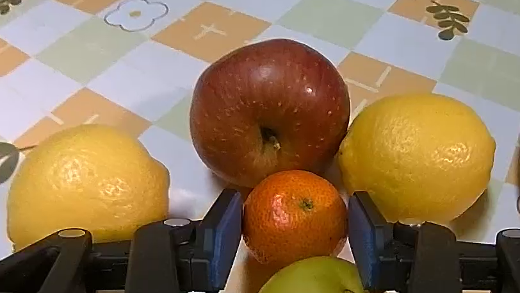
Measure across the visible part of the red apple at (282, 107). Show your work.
Real span ≈ 6.0 cm
Edges: (190, 128), (347, 93)
Apparent span = √((347 − 190)² + (128 − 93)²) = 161 px
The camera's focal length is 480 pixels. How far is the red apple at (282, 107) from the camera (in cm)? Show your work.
Distance = focal length × real span / apparent span = 480 × 6.0 / 161 = 17.9 cm
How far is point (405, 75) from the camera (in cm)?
25.3
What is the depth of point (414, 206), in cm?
15.9
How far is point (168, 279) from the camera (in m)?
0.077
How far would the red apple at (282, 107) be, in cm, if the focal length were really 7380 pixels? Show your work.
Distance = focal length × real span / apparent span = 7380 × 6.0 / 161 = 275.0 cm
